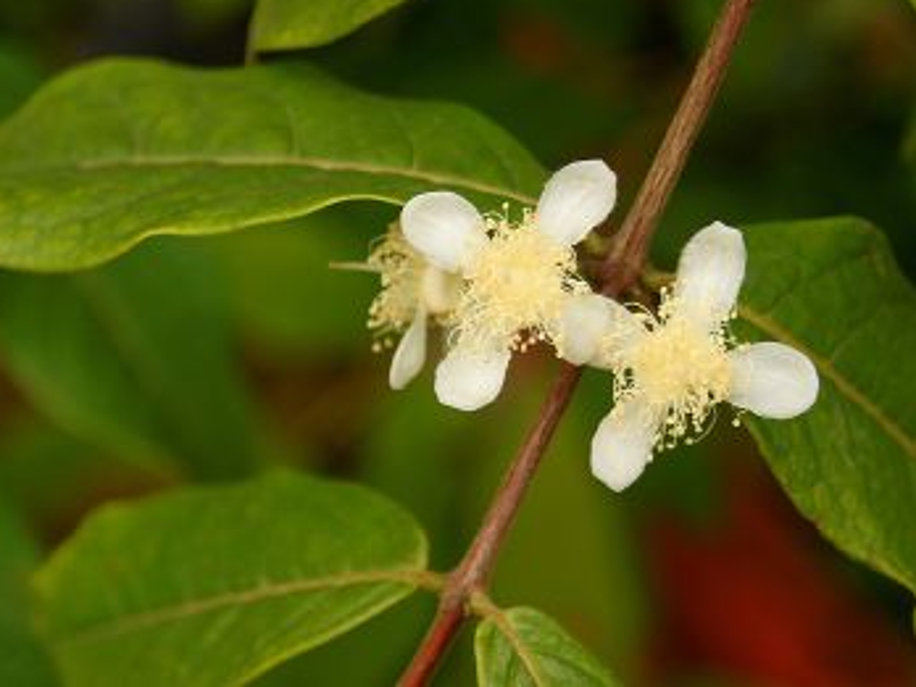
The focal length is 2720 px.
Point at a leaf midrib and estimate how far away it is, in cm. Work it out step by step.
Position in the image: (238, 601)
Endpoints: (61, 640), (419, 572)
Size in the image = √((419 − 61)² + (640 − 572)²) = 364 px
True size ≈ 3.2 cm
Depth = focal length × true size ÷ size in the image = 2720 × 3.2 ÷ 364 = 23.9 cm
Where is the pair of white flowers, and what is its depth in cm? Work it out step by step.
Position in the image: (575, 319)
Endpoints: (375, 251), (817, 393)
Size in the image = √((817 − 375)² + (393 − 251)²) = 464 px
True size ≈ 3.6 cm
Depth = focal length × true size ÷ size in the image = 2720 × 3.6 ÷ 464 = 21.1 cm
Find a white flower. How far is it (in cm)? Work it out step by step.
Position in the image: (693, 364)
Endpoints: (604, 483), (743, 240)
Size in the image = √((743 − 604)² + (483 − 240)²) = 280 px
True size ≈ 2.1 cm
Depth = focal length × true size ÷ size in the image = 2720 × 2.1 ÷ 280 = 20.4 cm
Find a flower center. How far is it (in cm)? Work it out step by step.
Position in the image: (677, 372)
Endpoints: (667, 293), (672, 446)
Size in the image = √((672 − 667)² + (446 − 293)²) = 153 px
True size ≈ 1.2 cm
Depth = focal length × true size ÷ size in the image = 2720 × 1.2 ÷ 153 = 21.3 cm
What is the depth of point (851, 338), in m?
0.22
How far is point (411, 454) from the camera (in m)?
0.32
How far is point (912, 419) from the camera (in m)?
0.22
